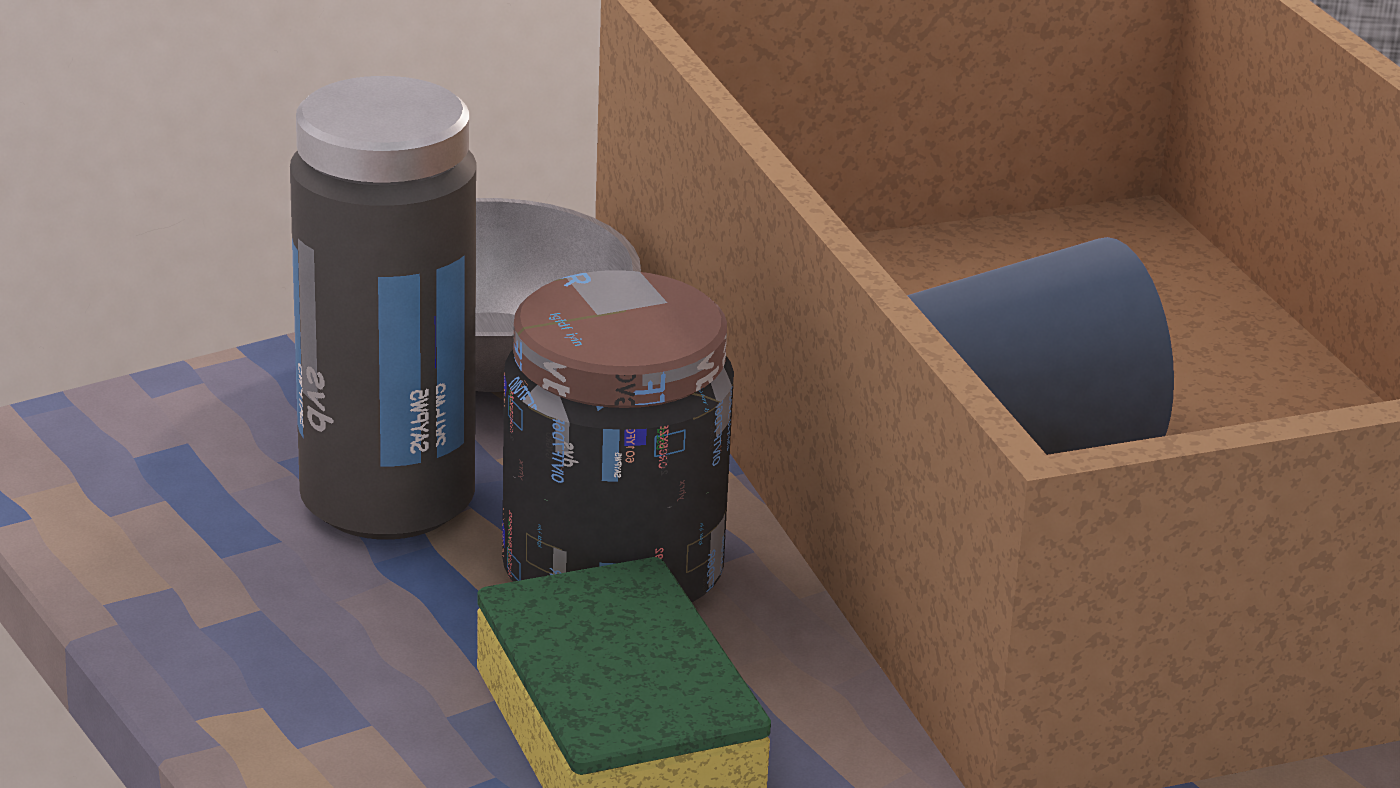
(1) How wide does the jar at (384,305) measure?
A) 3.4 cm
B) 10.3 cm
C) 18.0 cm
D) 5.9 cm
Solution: D) 5.9 cm
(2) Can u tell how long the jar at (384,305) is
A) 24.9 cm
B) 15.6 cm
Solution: B) 15.6 cm
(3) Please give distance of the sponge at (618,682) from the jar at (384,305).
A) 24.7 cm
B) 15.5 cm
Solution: B) 15.5 cm
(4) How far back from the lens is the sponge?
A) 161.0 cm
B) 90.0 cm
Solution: B) 90.0 cm
